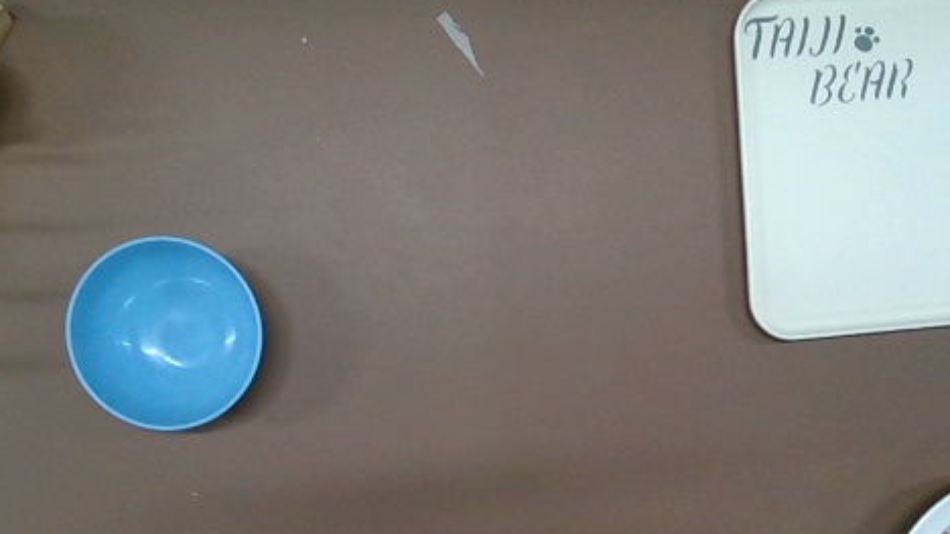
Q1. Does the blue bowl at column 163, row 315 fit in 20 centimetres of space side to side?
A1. Yes

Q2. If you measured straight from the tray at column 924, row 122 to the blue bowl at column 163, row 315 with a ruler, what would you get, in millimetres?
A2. 598 millimetres

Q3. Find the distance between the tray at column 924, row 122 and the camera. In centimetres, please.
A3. 60.6 centimetres

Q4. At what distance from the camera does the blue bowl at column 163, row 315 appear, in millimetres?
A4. 575 millimetres

